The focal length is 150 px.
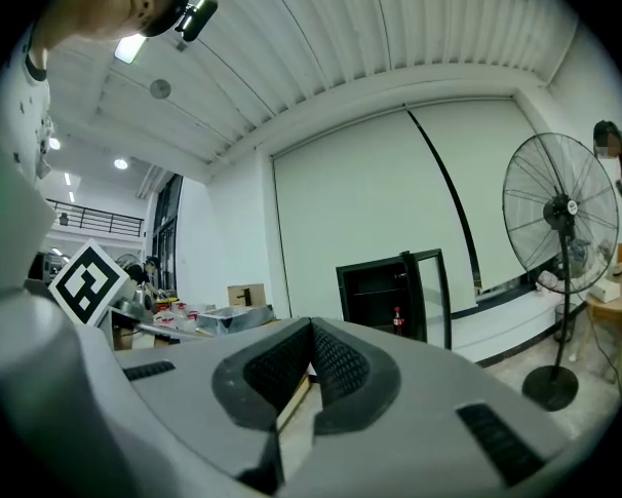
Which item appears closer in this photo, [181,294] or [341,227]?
[341,227]

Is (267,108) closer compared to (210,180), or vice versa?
(267,108)

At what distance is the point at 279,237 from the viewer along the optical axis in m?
1.697

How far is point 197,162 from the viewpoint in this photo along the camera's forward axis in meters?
1.992

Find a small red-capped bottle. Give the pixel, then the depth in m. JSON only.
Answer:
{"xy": [396, 318], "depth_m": 0.767}

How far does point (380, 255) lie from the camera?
48.69 inches

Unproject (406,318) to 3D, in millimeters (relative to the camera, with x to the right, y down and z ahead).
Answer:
(525, 385, 733)

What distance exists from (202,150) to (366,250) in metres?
2.667

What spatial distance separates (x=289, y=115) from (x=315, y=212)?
1.252 metres

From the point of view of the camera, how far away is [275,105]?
4.727ft

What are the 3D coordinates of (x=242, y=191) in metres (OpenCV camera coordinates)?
(-0.861, -0.723, 1.783)

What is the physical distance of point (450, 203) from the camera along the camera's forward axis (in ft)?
3.324

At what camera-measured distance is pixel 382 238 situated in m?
1.240

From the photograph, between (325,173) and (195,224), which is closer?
(325,173)

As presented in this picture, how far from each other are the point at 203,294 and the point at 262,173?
6.167 ft

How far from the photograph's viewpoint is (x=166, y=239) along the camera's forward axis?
12.053ft

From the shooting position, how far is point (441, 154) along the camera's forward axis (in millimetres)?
1038

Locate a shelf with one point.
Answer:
[375,291]

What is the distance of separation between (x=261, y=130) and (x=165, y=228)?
449.5cm
